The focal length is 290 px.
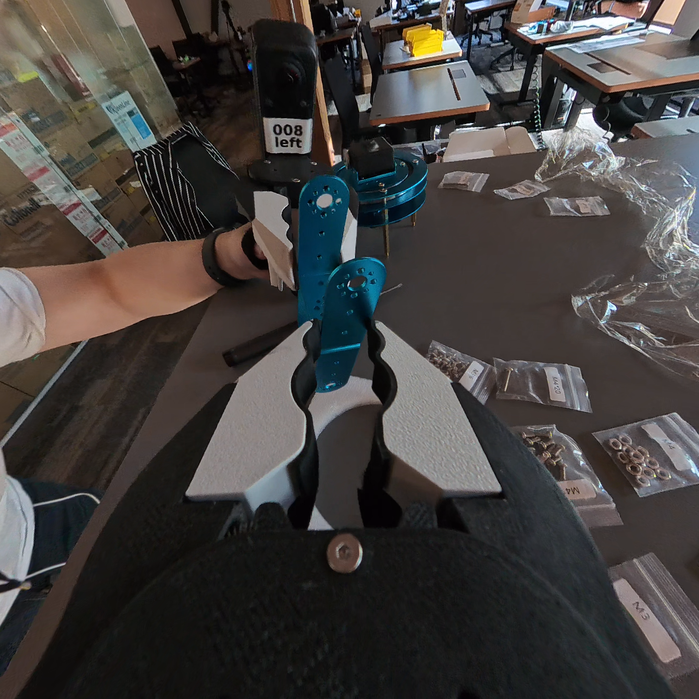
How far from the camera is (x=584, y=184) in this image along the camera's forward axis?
0.384 metres

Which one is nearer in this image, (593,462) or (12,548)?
(593,462)

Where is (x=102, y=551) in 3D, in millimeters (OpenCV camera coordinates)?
(-46, 37, 54)

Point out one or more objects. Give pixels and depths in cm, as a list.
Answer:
- blue round assembly (382, 185): 30.5 cm
- black tool handle (257, 346): 28.2 cm

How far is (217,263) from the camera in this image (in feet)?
1.073

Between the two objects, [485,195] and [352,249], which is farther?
[485,195]

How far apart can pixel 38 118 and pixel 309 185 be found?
3070 mm

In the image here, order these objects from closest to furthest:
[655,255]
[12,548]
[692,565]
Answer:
[692,565] → [655,255] → [12,548]

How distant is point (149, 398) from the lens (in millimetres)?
1756

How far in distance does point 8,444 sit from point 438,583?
264.0 cm

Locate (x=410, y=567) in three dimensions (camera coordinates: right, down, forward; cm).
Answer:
(1.0, 3.6, 4.8)

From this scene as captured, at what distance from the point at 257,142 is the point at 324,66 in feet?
9.190

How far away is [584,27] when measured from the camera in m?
2.623

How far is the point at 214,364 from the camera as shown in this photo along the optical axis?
0.291 meters

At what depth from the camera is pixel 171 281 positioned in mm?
348

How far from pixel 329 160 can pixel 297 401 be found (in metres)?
3.689

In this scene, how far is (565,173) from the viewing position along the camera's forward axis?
1.292 feet

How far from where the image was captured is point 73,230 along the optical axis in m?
2.136
